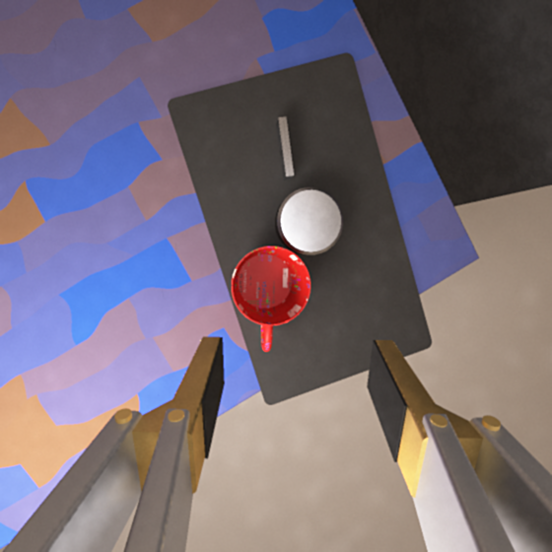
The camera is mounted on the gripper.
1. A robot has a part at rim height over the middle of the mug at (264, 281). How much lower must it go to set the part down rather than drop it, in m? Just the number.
0.08
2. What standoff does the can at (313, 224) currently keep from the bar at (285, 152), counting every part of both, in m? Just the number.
0.02
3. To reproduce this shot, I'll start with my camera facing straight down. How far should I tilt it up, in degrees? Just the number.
8
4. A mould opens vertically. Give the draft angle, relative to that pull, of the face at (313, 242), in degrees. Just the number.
90
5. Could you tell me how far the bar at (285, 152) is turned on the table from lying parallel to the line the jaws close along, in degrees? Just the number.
81
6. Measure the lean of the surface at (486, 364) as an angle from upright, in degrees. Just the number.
90
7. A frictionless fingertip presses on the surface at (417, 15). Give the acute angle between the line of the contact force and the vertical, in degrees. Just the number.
90
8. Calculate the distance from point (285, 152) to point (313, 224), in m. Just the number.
0.10
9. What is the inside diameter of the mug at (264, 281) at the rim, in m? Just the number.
0.09
